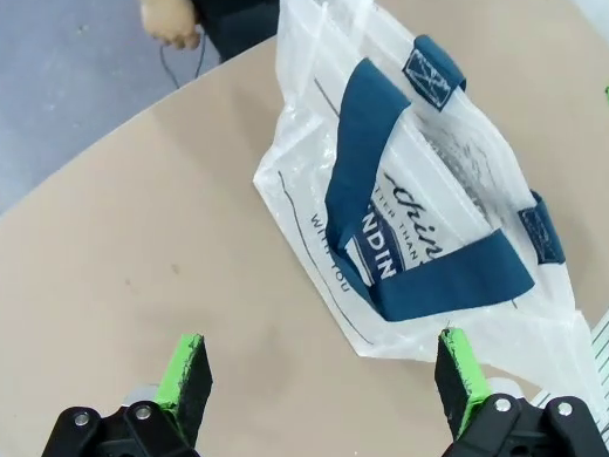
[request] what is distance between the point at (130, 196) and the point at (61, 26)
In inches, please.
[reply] 57.7in.
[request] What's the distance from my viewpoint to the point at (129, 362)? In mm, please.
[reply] 447mm.
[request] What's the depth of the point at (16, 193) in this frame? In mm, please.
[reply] 1300mm.
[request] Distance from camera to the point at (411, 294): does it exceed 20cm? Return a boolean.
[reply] True
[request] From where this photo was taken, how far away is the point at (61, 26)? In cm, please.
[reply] 141.5cm.
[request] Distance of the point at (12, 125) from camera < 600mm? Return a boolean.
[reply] False
